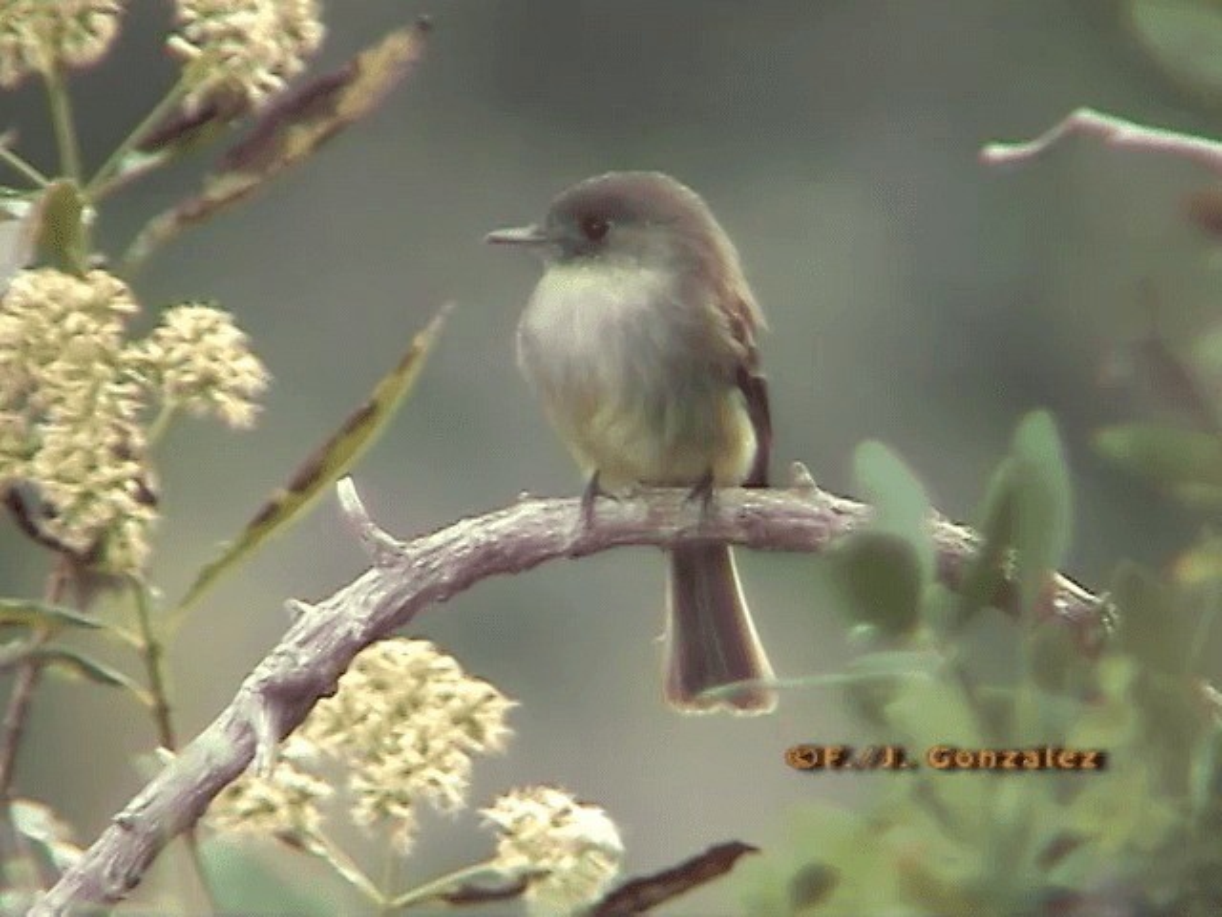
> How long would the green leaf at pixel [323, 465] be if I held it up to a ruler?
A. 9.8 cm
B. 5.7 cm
A.
